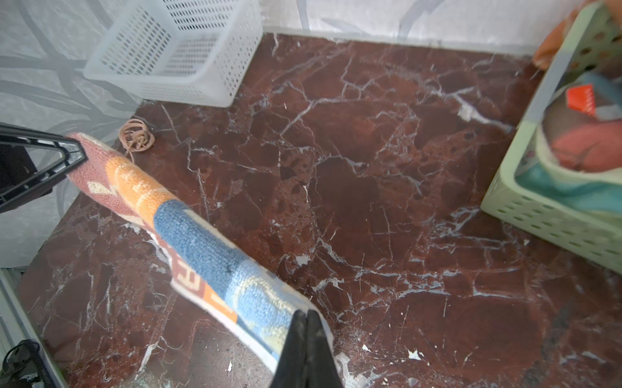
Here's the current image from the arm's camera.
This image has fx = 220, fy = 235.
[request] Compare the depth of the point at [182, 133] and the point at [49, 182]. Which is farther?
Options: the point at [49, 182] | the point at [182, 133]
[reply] the point at [182, 133]
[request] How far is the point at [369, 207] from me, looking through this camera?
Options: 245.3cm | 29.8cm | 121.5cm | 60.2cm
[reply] 29.8cm
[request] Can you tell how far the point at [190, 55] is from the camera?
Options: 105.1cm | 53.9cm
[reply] 53.9cm
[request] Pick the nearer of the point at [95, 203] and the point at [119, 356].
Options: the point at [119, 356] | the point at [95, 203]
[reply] the point at [119, 356]
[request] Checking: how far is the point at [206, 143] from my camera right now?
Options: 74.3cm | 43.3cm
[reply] 43.3cm
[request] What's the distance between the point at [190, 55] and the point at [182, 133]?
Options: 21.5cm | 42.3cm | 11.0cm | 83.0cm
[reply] 21.5cm
